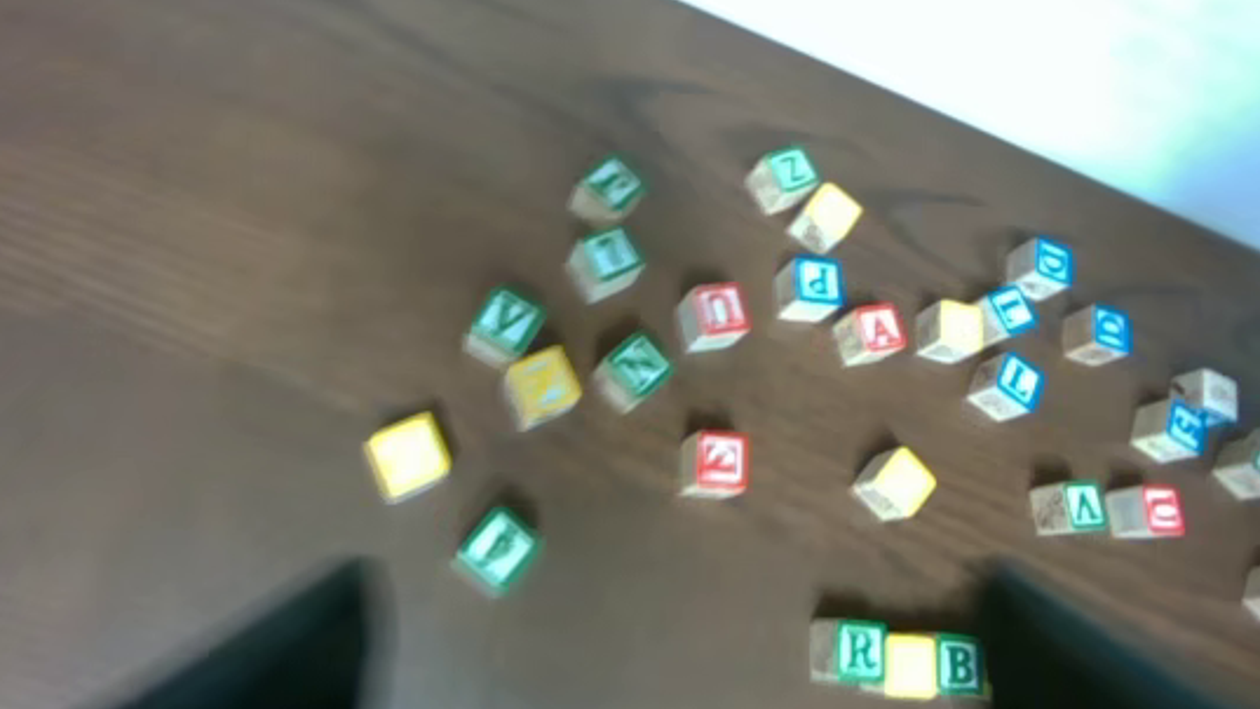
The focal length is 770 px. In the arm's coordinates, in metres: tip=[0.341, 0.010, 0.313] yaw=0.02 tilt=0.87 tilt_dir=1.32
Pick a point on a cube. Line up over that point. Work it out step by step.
Cube: pixel (407, 449)
Where the gripper would land: (466, 617)
Gap right in the image ≈ -0.037 m
Gap up in the image ≈ 0.076 m
Image right, in the arm's axes = (cos(yaw), sin(yaw)) = (cos(0.02), sin(0.02)) = (1.000, 0.020)
Image up, in the arm's axes = (-sin(yaw), cos(yaw)) = (-0.020, 1.000)
Move = gap right × image right + gap up × image up = -0.037 × (1.000, 0.020) + 0.076 × (-0.020, 1.000) = (-0.039, 0.075) m
Target = tip + move = (0.341, 0.010) + (-0.039, 0.075) = (0.302, 0.085) m
Distance to move = √((-0.039)² + 0.075²) = 0.085 m
Lined up already (within 0.02 m)? 0.085 ≥ 0.02, so no
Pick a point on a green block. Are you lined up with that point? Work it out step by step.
Green block: pixel (496, 555)
Where the gripper would land: (466, 617)
Gap right in the image ≈ 0.010 m
Gap up in the image ≈ 0.028 m
Image right, in the arm's axes = (cos(yaw), sin(yaw)) = (cos(0.02), sin(0.02)) = (1.000, 0.020)
Image up, in the arm's axes = (-sin(yaw), cos(yaw)) = (-0.020, 1.000)
Move = gap right × image right + gap up × image up = 0.010 × (1.000, 0.020) + 0.028 × (-0.020, 1.000) = (0.009, 0.028) m
Target = tip + move = (0.341, 0.010) + (0.009, 0.028) = (0.350, 0.038) m
Distance to move = √(0.009² + 0.028²) = 0.029 m
Lined up (within 0.02 m)? 0.029 ≥ 0.02, so no
